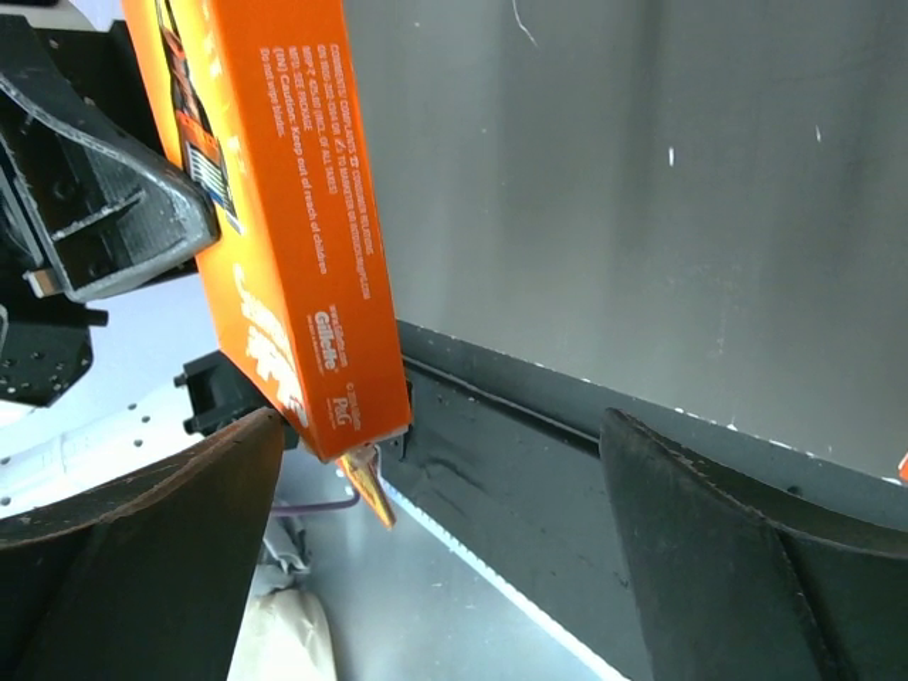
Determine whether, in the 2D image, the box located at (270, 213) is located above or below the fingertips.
In the 2D image, the box located at (270, 213) is above the fingertips.
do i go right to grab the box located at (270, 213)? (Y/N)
N
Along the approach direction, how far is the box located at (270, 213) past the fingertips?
Roughly 0.7 centimetres ahead of the tips.
